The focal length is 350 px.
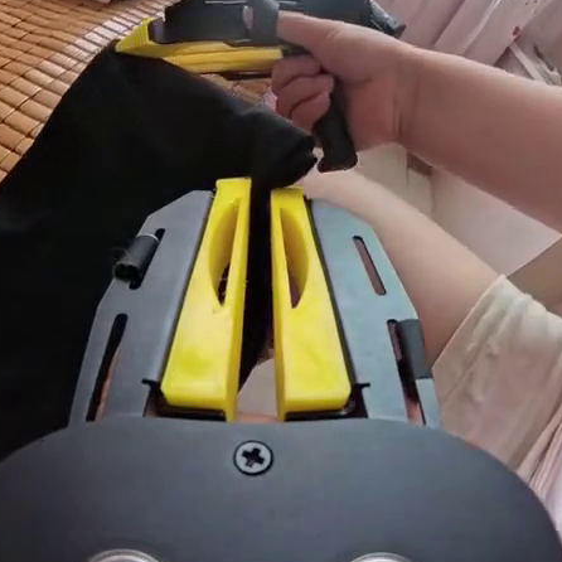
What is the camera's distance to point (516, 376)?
0.22 meters

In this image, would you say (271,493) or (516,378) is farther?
(516,378)

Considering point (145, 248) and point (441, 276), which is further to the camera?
point (441, 276)

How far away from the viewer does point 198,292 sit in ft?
0.27

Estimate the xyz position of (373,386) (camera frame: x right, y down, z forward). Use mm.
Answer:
(18, 22, 70)

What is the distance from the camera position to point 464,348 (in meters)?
0.24

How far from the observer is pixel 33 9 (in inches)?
14.91

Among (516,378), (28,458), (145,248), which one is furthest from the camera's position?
(516,378)

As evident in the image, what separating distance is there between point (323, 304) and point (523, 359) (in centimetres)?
21.7

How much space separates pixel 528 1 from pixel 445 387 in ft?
6.06

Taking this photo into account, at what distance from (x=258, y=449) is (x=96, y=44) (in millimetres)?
565

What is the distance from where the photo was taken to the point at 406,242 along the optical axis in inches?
11.55

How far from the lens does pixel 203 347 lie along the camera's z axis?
0.244 feet

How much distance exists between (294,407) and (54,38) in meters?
0.58

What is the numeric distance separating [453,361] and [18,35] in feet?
2.16

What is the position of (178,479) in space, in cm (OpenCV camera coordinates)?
(-1.5, 3.2, 5.2)

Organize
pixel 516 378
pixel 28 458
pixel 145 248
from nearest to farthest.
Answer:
pixel 28 458 → pixel 145 248 → pixel 516 378

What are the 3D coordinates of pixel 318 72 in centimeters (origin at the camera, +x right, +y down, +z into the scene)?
(2.4, -12.7, 19.2)

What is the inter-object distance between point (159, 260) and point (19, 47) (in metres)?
0.52

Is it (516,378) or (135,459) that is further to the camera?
(516,378)

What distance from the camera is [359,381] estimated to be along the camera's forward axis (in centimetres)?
7.1

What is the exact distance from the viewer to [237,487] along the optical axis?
52 mm

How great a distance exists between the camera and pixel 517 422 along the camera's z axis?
20.6 cm
